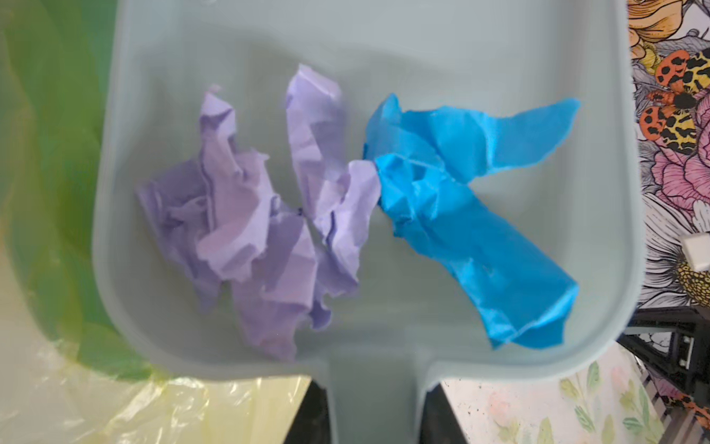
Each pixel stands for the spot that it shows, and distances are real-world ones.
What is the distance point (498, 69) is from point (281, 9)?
69 mm

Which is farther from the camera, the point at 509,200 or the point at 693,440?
the point at 693,440

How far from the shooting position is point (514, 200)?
105 millimetres

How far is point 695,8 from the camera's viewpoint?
471mm

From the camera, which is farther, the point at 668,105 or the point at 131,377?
the point at 668,105

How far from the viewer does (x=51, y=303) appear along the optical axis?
0.429ft

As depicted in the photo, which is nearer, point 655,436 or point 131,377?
point 131,377

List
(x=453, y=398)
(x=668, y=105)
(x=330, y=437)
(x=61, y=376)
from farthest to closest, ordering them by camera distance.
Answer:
(x=668, y=105) → (x=453, y=398) → (x=61, y=376) → (x=330, y=437)

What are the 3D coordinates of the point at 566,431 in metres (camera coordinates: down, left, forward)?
(0.279, -0.309, 0.539)

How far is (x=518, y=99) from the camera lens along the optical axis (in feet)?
0.347

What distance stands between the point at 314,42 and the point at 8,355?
129mm

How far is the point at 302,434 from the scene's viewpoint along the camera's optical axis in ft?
0.260

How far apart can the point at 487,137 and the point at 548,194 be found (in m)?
0.029

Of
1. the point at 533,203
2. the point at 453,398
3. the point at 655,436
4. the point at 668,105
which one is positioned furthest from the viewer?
the point at 655,436

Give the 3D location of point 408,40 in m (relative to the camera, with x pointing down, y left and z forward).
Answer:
(-0.052, -0.017, 0.104)

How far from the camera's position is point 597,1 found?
0.302ft

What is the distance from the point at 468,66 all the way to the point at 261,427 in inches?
6.46

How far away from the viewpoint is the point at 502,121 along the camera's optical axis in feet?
0.307

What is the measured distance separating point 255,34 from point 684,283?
0.810m

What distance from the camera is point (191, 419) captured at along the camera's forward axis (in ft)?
0.485

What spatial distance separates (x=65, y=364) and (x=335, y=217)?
102 millimetres

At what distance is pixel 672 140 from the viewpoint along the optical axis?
55.2cm

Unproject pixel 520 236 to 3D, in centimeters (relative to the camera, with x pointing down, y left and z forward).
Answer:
(0.3, -4.4, 9.3)
